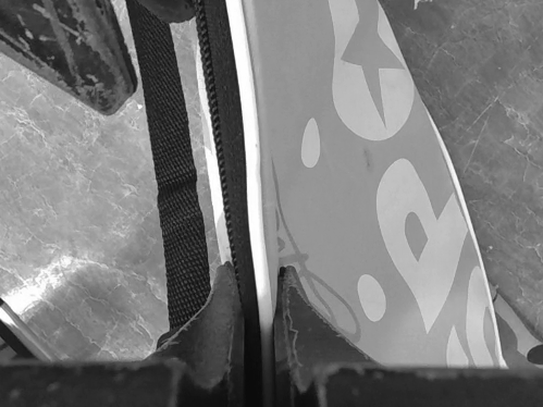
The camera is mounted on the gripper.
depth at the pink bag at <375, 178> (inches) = 8.2
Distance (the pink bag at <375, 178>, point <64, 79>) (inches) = 5.6
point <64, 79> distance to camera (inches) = 3.9
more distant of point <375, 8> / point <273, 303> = point <375, 8>
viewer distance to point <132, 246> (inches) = 13.7
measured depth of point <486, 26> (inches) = 11.0
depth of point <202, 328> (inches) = 3.6
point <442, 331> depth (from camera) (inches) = 8.9
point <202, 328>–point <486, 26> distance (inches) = 10.5
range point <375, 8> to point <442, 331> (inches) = 6.8
